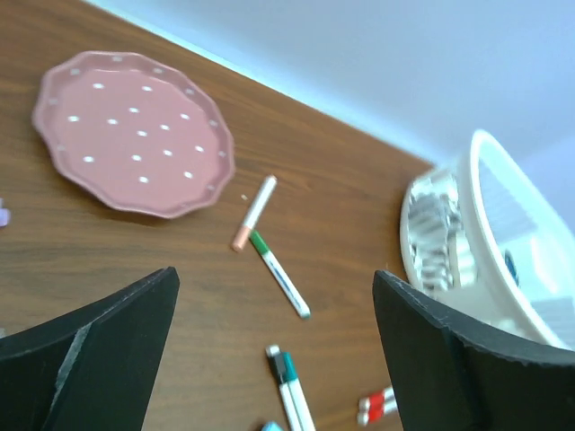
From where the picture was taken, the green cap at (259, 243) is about 41.6 cm away.
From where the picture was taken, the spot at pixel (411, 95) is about 64.3 cm away.
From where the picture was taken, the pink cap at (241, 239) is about 40.3 cm away.
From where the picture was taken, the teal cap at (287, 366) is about 37.5 cm away.
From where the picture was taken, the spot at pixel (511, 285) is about 44.0 cm away.
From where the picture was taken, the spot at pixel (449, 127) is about 74.4 cm away.
